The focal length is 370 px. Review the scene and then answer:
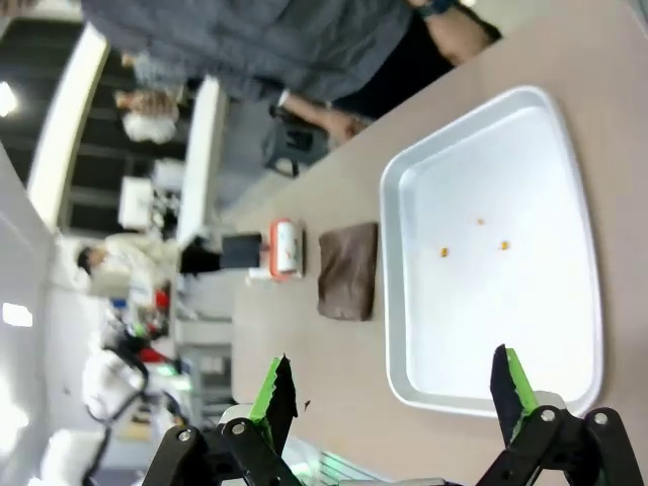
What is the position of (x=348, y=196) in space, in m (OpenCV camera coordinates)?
(0.055, -0.103, 0.663)

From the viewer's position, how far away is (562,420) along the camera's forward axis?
0.234 ft

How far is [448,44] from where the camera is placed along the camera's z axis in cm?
51.7

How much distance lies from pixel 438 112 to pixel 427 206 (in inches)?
5.40

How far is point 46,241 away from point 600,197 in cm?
599.5

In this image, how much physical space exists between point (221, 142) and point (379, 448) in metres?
1.823

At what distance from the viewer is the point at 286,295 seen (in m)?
0.835

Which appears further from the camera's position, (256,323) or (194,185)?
(194,185)

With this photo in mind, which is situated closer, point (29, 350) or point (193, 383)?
point (193, 383)

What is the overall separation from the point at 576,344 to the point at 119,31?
804 mm

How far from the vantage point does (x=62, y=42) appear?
14.174 ft

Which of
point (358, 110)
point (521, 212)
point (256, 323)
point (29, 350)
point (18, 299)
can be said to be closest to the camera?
point (521, 212)

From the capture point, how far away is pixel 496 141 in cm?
39.6

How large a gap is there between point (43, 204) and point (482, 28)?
237.08 inches

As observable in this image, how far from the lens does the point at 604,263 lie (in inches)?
10.84

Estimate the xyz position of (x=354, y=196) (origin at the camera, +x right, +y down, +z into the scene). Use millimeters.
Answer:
(64, -101, 646)

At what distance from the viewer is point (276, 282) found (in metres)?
0.886

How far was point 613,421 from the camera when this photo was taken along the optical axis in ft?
0.211

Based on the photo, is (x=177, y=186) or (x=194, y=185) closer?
(x=194, y=185)

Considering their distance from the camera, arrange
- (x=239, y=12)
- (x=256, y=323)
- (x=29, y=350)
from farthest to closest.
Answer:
(x=29, y=350)
(x=256, y=323)
(x=239, y=12)

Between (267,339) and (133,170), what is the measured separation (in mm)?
5560

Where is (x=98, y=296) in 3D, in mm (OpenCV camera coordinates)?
(-3415, 656, 5034)

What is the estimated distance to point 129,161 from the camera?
5.334 m
